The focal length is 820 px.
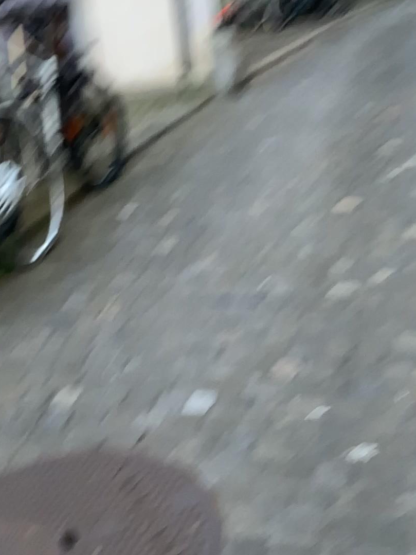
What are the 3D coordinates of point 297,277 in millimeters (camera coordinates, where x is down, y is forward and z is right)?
(-1, 3361, 361)

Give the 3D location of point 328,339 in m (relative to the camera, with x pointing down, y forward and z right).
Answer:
(0.21, 2.84, 0.41)

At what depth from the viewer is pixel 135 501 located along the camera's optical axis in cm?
211

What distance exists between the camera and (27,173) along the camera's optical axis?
3685 mm

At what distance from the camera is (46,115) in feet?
13.4

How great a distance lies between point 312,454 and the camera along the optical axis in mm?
2218

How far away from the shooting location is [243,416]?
7.97ft

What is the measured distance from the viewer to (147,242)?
3.94m

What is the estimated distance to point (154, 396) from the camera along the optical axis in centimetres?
258

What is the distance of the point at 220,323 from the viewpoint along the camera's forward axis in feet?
9.96

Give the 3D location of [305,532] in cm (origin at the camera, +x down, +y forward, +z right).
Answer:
(59, 194, 22)

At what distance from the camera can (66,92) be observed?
4595 mm
